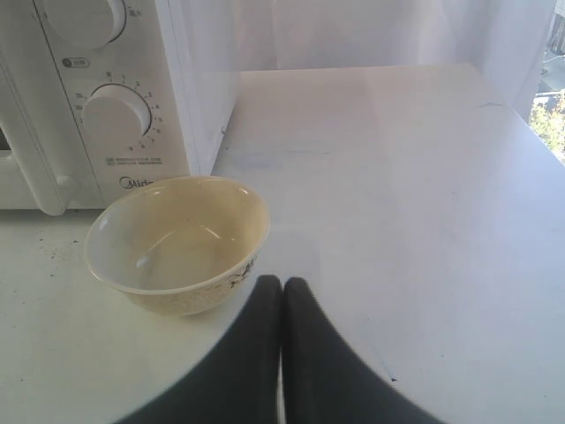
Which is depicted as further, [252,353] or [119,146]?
[119,146]

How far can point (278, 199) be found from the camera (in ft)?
1.45

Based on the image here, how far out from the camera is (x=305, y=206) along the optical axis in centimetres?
42.9

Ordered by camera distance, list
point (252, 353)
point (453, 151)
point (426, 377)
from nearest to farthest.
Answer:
point (252, 353)
point (426, 377)
point (453, 151)

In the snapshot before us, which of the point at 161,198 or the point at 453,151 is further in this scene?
the point at 453,151

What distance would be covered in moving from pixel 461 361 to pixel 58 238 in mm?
350

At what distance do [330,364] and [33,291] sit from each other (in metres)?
0.35

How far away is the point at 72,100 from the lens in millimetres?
323

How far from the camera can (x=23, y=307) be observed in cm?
33.9

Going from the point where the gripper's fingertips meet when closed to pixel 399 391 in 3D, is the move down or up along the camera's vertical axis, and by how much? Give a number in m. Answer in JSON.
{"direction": "down", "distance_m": 0.090}

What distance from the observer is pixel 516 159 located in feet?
1.54

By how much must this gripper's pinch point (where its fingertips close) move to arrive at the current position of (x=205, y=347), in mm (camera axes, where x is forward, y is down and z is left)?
(181, 75, 52)

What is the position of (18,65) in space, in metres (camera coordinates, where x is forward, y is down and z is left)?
(0.306, -0.088, 0.183)

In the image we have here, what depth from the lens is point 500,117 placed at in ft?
1.81

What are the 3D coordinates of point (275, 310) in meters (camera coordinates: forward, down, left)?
(0.095, 0.026, 0.001)

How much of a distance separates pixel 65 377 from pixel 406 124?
0.45 meters

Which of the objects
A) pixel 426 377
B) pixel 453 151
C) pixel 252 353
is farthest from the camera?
pixel 453 151

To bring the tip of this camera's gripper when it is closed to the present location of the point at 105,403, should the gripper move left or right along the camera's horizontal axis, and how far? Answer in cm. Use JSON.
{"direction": "left", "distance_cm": 10.8}

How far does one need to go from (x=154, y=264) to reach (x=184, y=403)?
0.999 feet

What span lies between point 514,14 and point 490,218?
0.45 m

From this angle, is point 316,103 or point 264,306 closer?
point 264,306

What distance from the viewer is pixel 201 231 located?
0.38 meters

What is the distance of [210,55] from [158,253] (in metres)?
0.21

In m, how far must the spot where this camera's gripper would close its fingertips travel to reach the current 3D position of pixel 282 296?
0.02

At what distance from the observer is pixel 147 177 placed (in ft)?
1.22

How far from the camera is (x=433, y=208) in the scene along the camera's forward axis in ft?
1.35

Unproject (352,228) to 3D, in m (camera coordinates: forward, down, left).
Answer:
(0.396, 0.032, -0.065)
